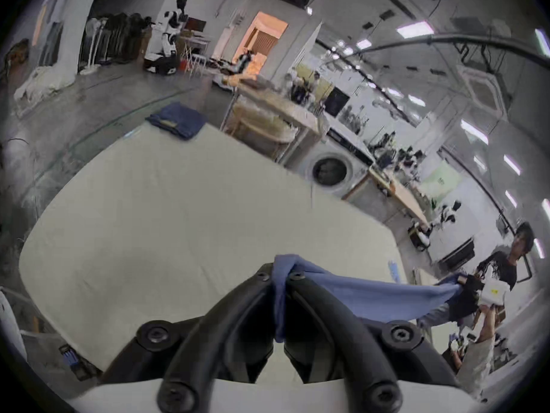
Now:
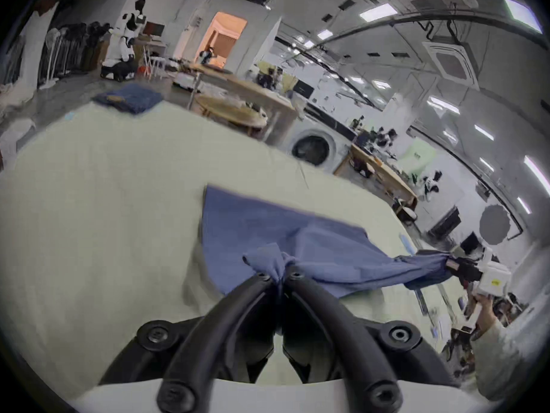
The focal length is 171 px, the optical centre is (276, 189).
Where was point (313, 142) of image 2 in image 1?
[332, 162]
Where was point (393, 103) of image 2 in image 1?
[426, 122]
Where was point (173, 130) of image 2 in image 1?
[215, 157]
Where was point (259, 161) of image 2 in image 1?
[277, 186]
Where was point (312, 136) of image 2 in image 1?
[331, 158]
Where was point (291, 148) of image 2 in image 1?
[311, 167]
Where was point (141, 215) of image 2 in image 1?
[195, 225]
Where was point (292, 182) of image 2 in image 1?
[300, 206]
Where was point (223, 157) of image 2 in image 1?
[250, 184]
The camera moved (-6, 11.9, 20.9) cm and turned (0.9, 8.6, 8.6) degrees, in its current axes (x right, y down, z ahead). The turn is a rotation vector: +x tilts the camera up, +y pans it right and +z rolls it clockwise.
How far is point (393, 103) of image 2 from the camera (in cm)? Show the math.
In image 1: (426, 122)
Lens distortion: too large to triangulate
Estimated depth ≈ 521.9 cm
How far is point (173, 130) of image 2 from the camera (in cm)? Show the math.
In image 1: (215, 157)
Lens distortion: too large to triangulate
Estimated depth ≈ 50.8 cm
